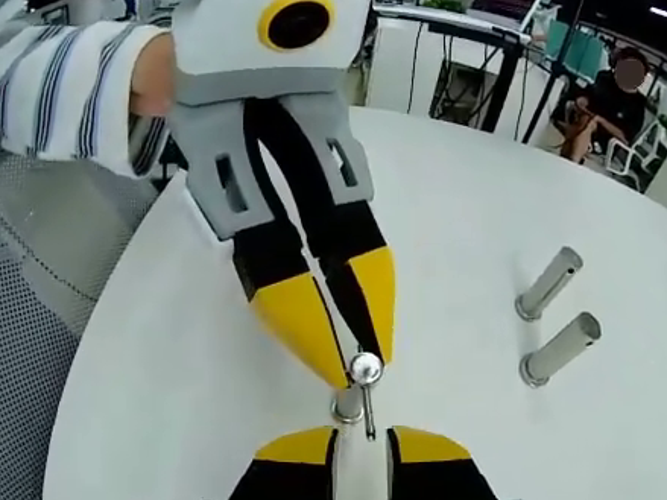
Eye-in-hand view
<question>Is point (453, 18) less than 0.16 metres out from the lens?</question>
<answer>No</answer>
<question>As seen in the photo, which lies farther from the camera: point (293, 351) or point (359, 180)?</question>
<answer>Point (359, 180)</answer>
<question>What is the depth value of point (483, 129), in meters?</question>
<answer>0.691 metres</answer>
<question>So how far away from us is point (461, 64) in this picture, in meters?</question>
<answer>1.539 metres</answer>
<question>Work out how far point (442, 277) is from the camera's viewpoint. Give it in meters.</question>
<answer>0.233 metres</answer>
